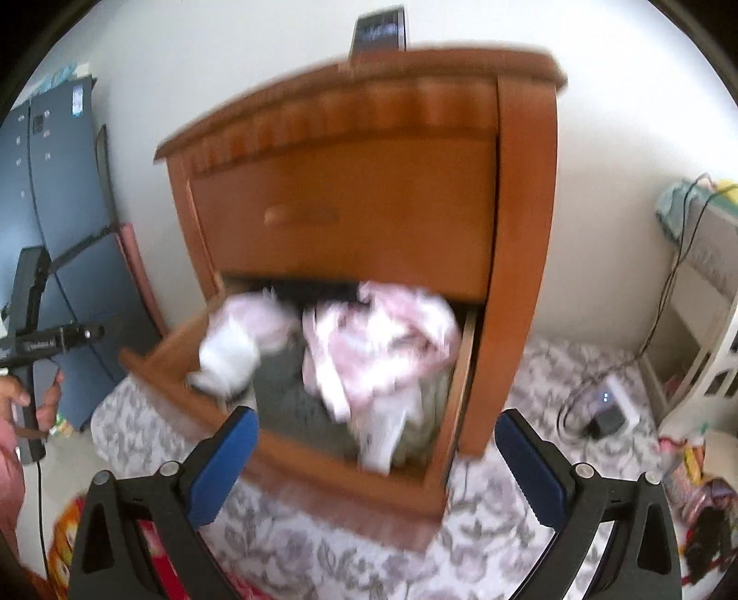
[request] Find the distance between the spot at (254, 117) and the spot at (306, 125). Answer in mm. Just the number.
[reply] 66
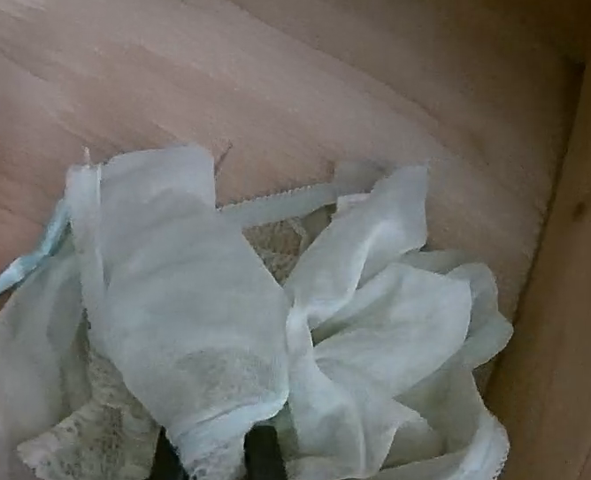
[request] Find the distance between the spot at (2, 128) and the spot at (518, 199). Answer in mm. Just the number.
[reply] 157
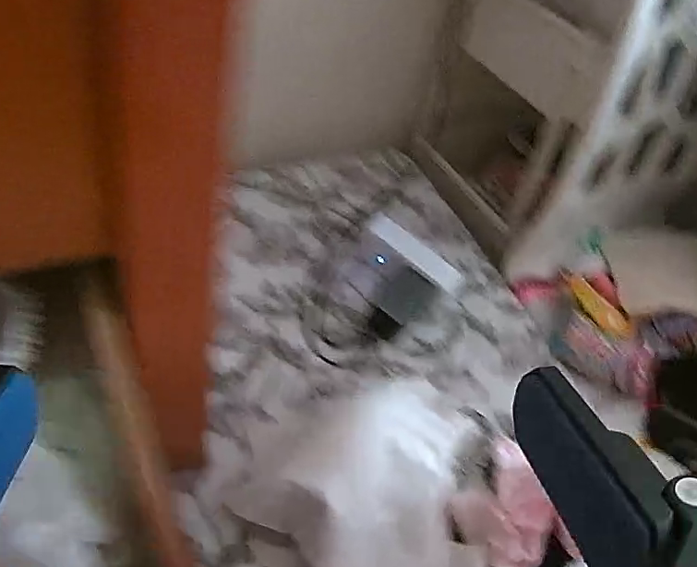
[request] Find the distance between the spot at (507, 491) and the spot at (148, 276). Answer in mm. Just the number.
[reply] 285
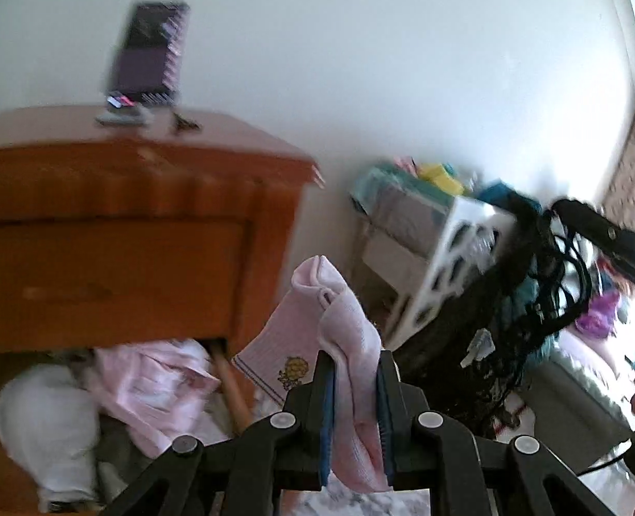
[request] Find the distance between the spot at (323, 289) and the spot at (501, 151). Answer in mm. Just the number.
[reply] 1193
